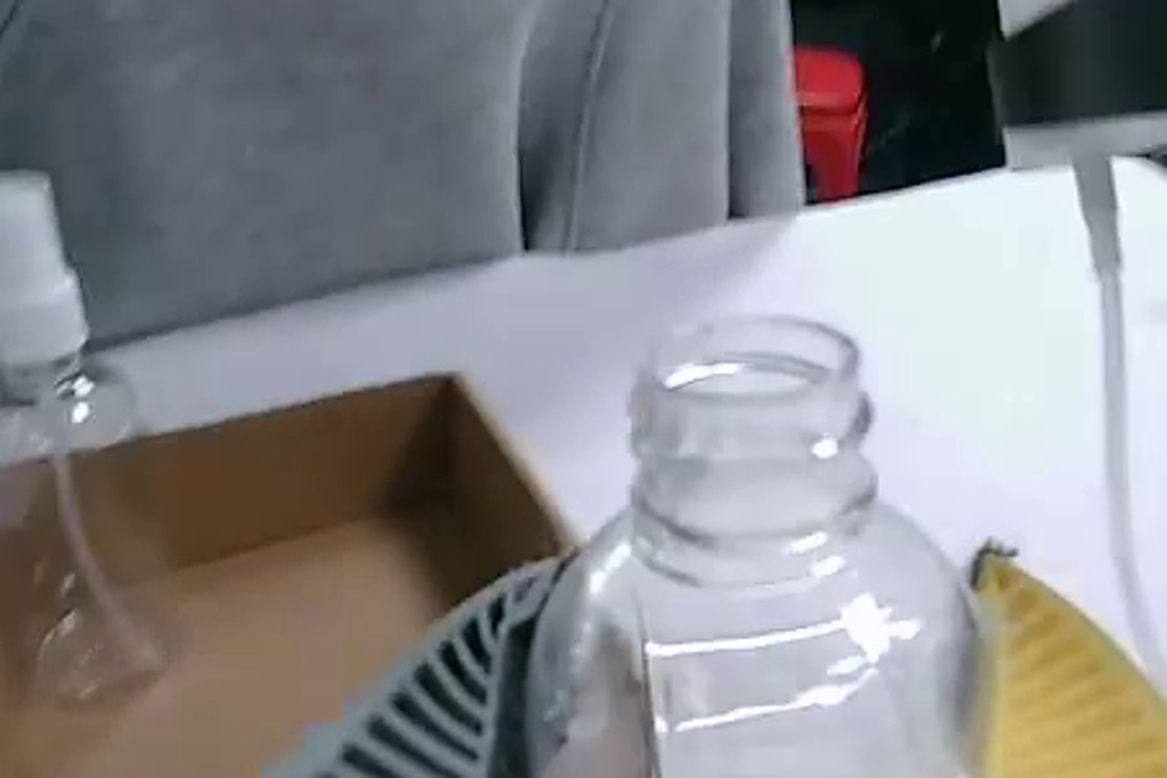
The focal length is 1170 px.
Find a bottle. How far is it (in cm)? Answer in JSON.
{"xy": [761, 653], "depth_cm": 9.6}
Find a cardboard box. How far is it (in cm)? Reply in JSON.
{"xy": [338, 519], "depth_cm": 38.8}
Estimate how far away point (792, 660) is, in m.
0.095
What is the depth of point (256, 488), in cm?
37.3
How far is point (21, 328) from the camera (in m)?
0.296
